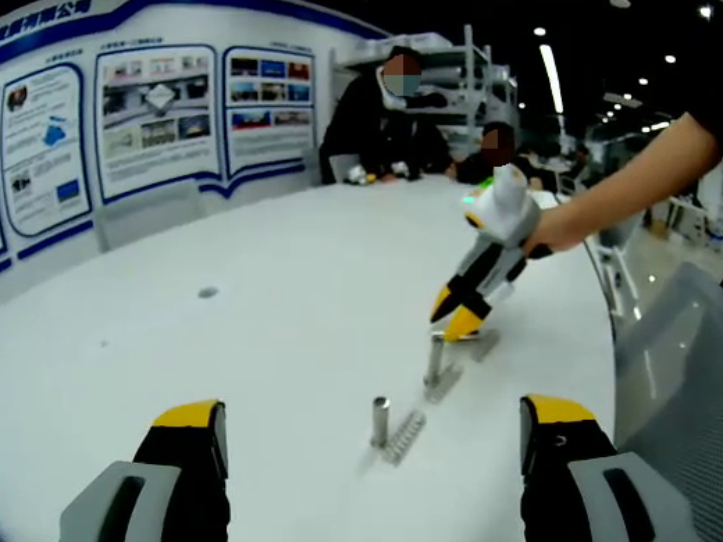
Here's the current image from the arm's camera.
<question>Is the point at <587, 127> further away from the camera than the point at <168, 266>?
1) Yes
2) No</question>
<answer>1)</answer>
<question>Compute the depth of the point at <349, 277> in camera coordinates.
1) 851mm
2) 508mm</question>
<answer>2)</answer>
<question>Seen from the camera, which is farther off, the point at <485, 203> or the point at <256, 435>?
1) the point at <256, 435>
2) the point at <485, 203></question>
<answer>2)</answer>
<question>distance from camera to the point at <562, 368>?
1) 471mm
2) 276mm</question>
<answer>2)</answer>
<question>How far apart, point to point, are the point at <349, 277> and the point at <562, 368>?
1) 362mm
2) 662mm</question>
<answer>1)</answer>
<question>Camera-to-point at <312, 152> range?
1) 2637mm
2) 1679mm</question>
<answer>1)</answer>
